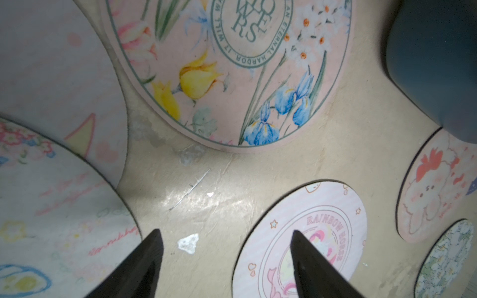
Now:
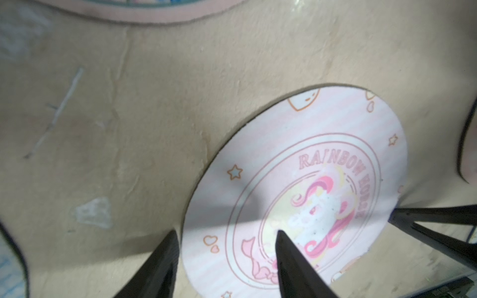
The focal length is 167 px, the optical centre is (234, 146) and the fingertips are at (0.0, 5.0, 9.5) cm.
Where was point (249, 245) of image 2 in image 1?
[272, 273]
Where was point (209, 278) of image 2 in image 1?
[244, 295]
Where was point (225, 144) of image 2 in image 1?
[272, 207]
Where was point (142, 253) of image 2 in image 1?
[203, 272]
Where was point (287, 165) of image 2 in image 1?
[300, 222]
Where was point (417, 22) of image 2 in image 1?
[361, 150]
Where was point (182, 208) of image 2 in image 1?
[238, 244]
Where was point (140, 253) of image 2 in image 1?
[203, 272]
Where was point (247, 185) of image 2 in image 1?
[278, 232]
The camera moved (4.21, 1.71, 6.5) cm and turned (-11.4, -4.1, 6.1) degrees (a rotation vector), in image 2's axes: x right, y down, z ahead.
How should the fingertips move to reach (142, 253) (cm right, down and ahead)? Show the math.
In image 1: (203, 272)
Lens distortion: small
With the camera's turn undone = (203, 272) rotated by (11.4, 4.1, -6.1) degrees = (228, 227)
Parallax in x = 228 - 142 = 86 px
Pixels from centre = 228 - 234 = -6 px
Depth = (focal length · move right - pixels from centre · move ahead) / parallax = (167 · 4.21 - (-6) · 6.5) / 86 = (703.07 - (-39)) / 86 = 742.07 / 86 = 8.6 cm
Right of the camera ≈ -4.8 cm
Down from the camera ≈ 5.2 cm
Offset = (right, down, depth) - fingertips = (-4.8, 5.2, 8.6) - (0.0, 5.0, 9.5) = (-4.8, 0.2, -0.9) cm
Between the fingers? maybe
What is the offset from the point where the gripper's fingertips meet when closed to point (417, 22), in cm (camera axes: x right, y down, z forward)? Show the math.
In image 1: (361, 150)
Lens distortion: small, but non-square pixels can throw off triangulation
Depth ≈ 8.3 cm
Right of the camera ≈ 9.1 cm
Down from the camera ≈ -5.7 cm
Offset = (right, down, depth) - fingertips = (9.1, -5.7, 8.3) - (0.0, 5.0, 9.5) = (9.1, -10.7, -1.2) cm
Between the fingers? no
